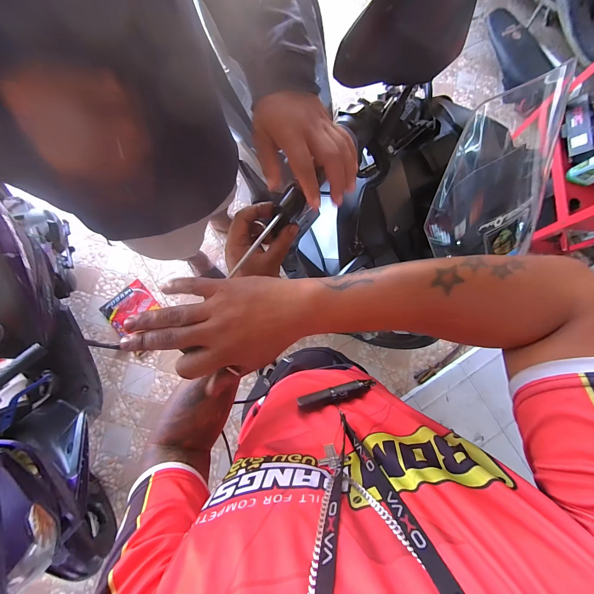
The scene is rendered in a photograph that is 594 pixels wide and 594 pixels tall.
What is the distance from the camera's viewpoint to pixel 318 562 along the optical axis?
19.7cm

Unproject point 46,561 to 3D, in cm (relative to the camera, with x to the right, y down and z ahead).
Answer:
(-66.5, 70.1, 73.3)

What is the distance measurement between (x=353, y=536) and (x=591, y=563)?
13.8 centimetres

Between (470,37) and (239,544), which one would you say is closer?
(239,544)

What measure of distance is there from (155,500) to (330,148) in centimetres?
42.1

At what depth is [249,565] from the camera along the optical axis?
202 mm

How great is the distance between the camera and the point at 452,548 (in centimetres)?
18.3

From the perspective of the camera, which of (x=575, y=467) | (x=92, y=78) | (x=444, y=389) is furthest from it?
(x=444, y=389)

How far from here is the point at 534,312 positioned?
0.219 metres

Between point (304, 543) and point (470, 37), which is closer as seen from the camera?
point (304, 543)

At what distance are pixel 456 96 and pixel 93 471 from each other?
2.976m

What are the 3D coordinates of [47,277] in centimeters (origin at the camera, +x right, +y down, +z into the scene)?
(-93.4, -7.3, 103.5)

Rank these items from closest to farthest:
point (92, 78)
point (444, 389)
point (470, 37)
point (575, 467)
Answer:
point (575, 467)
point (92, 78)
point (444, 389)
point (470, 37)

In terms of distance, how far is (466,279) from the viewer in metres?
0.233

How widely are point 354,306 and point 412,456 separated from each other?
0.147 m

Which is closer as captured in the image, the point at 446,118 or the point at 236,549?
the point at 236,549

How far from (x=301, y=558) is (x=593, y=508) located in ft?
0.641

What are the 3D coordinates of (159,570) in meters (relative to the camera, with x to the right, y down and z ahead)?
(-0.109, 0.216, 0.219)

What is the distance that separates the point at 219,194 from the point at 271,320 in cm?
51.3

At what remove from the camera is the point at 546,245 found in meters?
1.573

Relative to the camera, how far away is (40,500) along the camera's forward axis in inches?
26.47

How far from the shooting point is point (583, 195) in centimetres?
131.6

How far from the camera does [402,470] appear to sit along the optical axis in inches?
9.62
